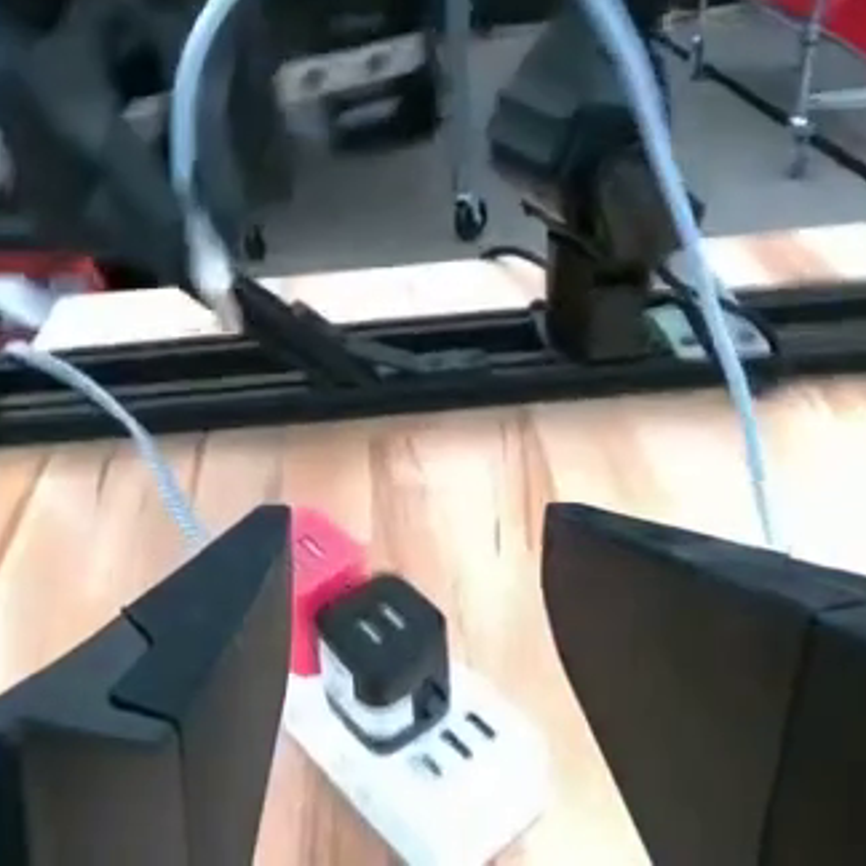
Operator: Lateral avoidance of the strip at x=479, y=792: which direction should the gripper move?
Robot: left
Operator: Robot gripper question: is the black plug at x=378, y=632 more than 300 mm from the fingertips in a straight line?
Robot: no
